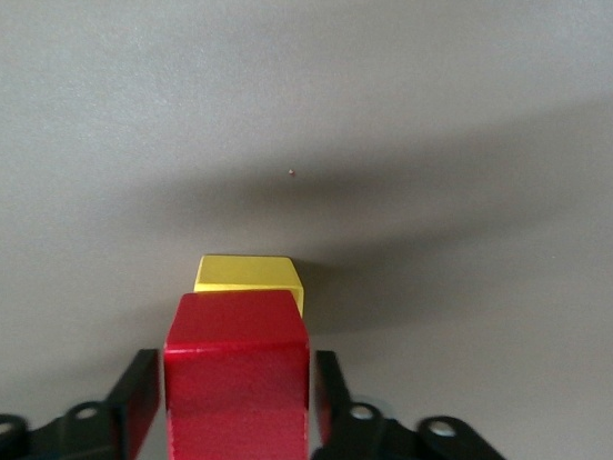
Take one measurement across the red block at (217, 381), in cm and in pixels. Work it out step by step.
True size ≈ 4.8 cm
Opposite edges: (165, 383), (308, 378)
Apparent size = √((308 - 165)² + (383 - 378)²) = 143 px
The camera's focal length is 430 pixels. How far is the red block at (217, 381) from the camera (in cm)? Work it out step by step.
Distance = focal length × true size / apparent size = 430 × 4.8 / 143 = 14.4 cm
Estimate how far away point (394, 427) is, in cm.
11.5
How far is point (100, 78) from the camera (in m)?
0.218
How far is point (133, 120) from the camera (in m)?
0.223
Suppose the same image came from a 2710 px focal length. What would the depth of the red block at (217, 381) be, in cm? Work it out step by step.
Distance = focal length × true size / apparent size = 2710 × 4.8 / 143 = 91.0 cm
